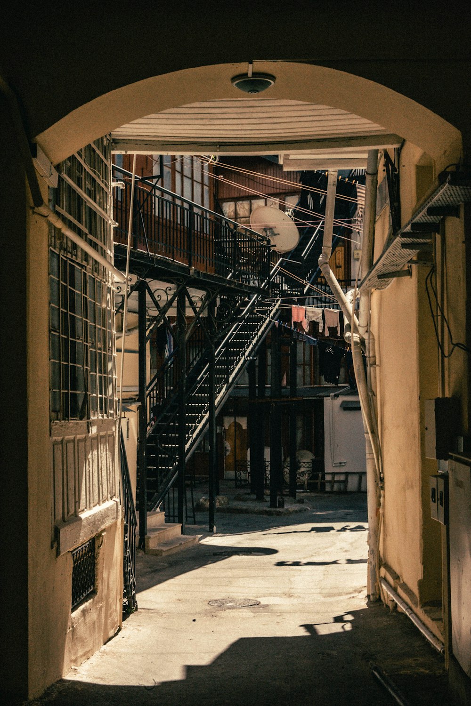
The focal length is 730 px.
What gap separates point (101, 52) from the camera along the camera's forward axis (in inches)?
209

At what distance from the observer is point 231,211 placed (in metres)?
29.1

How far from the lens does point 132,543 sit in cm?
985

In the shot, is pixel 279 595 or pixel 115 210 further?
pixel 115 210

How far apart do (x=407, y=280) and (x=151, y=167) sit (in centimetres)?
1141

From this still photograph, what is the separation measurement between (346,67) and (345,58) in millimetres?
59

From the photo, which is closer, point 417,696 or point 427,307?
point 417,696

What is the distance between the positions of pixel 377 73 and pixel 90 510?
4.53 metres

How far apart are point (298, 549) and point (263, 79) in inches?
439

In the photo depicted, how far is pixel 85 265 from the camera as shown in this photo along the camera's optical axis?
726 cm

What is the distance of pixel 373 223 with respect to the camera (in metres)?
9.38

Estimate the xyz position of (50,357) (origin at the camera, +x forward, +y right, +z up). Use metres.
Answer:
(5.95, -1.50, -0.04)

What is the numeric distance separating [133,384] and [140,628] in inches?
334

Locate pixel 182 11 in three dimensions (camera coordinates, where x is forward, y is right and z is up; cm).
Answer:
(528, -38, 246)

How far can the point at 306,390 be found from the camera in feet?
93.3

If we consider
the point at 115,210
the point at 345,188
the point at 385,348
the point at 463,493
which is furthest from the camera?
the point at 345,188

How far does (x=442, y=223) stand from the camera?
570 centimetres

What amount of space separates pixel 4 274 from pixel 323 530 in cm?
1344

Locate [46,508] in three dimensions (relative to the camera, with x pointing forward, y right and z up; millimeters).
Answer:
(5520, -1419, -1171)

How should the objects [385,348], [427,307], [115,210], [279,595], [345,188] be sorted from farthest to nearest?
[345,188] → [115,210] → [279,595] → [385,348] → [427,307]

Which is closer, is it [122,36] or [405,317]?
[122,36]

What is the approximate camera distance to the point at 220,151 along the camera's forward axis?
26.0 ft

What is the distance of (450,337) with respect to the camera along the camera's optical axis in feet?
17.9
